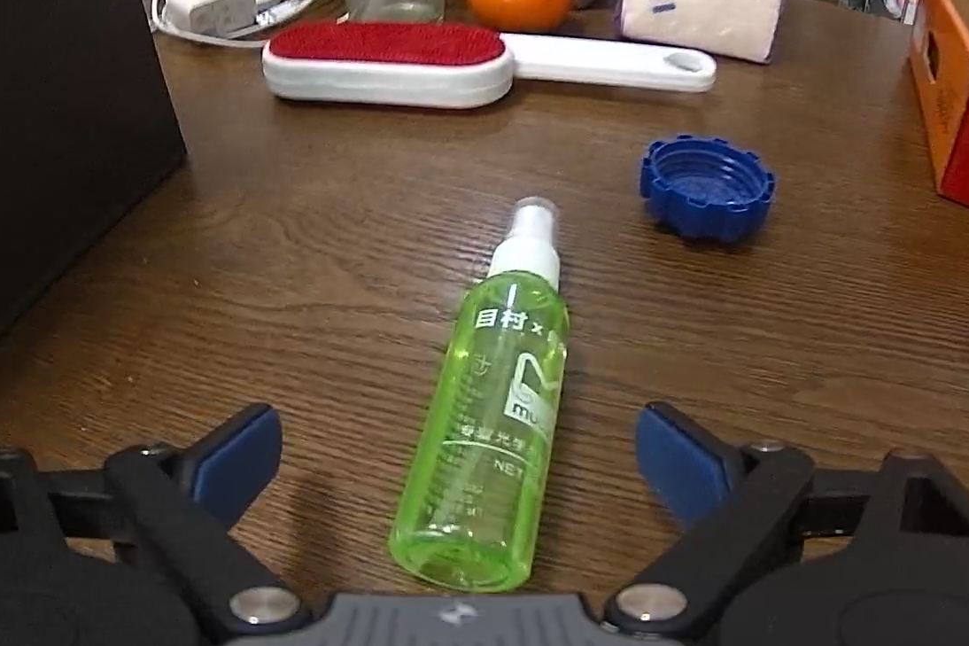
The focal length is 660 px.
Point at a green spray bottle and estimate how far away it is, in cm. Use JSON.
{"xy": [471, 503], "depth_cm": 12.6}
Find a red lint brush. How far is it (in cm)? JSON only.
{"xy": [392, 64], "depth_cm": 31.2}
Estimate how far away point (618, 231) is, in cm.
25.1
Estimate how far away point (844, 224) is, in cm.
25.2
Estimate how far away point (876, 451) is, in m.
0.17
